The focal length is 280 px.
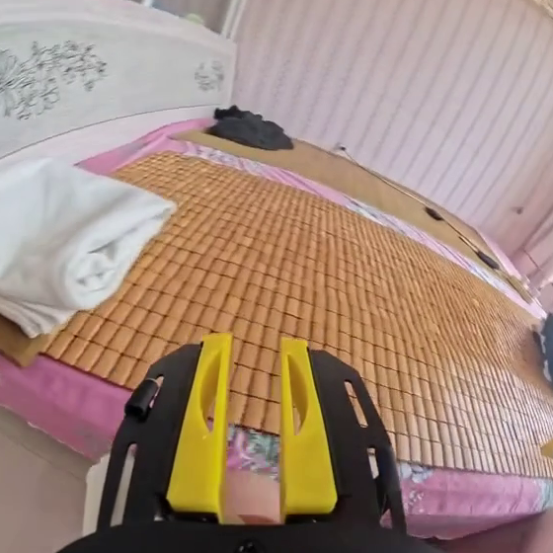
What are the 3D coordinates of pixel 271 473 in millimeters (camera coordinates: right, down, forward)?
(-4, 210, 250)

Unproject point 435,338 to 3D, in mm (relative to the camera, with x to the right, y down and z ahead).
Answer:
(350, 120, 542)

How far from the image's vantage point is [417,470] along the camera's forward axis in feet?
0.922

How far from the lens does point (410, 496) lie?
0.258m

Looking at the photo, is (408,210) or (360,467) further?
(408,210)

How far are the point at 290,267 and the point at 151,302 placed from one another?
27.2cm

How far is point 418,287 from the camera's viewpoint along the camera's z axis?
0.688m

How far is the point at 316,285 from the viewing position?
20.43 inches

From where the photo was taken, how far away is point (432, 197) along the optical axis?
1881mm

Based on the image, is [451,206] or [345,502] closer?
[345,502]

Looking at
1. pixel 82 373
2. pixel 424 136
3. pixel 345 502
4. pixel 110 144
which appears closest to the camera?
pixel 345 502

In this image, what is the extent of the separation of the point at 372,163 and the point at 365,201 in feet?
3.024

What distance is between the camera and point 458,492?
271 millimetres

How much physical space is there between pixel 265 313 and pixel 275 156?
3.337ft

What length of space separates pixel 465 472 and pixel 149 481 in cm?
45.8

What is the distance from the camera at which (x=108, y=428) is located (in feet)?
0.808

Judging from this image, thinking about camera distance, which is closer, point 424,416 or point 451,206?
point 424,416

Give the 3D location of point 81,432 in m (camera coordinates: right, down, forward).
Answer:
(-0.249, 0.184, 0.258)

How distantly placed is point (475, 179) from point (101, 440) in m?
2.408

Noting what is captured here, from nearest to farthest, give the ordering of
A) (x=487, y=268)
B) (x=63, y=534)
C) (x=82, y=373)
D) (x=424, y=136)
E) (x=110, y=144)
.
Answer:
(x=82, y=373) → (x=63, y=534) → (x=110, y=144) → (x=487, y=268) → (x=424, y=136)

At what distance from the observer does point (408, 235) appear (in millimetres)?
989

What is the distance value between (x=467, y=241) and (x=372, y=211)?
30.64 inches

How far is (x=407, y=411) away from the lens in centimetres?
35.1
